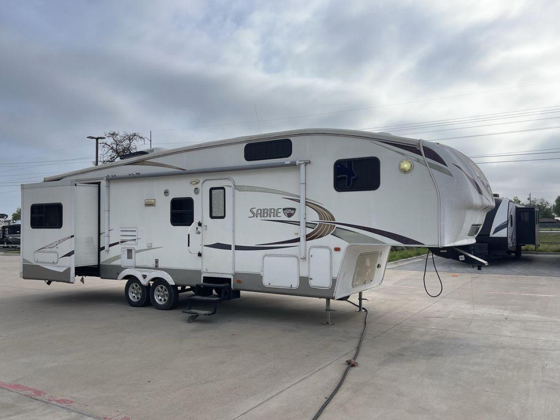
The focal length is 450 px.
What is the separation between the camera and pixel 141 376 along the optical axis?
17.7 feet

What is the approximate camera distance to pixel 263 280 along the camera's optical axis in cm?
799

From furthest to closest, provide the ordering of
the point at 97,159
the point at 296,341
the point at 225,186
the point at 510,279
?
the point at 97,159 → the point at 510,279 → the point at 225,186 → the point at 296,341

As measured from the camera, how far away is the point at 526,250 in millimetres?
22919

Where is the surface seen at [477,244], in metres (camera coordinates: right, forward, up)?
(6.34, 14.50, -1.11)

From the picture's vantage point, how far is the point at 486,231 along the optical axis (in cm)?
1753

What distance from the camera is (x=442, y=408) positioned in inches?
174

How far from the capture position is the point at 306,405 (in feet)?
14.9

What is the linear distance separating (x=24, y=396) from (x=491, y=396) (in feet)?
16.2

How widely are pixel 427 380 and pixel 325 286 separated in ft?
8.09

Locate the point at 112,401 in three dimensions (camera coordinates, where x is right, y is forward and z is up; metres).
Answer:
(-1.73, 4.64, -1.98)

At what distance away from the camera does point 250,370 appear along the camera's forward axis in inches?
221

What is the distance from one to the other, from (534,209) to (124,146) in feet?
90.0

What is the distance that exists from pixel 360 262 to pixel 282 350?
2178 millimetres

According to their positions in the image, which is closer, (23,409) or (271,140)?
(23,409)

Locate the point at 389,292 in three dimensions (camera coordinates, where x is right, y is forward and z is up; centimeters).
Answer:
(286, 1177, -215)

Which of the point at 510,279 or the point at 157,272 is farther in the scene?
the point at 510,279

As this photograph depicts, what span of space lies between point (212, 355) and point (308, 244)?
2.40 m

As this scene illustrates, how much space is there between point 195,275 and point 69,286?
6.90 m

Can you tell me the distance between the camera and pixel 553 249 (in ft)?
74.5

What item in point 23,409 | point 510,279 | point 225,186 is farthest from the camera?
point 510,279

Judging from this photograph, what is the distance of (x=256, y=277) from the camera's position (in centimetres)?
807
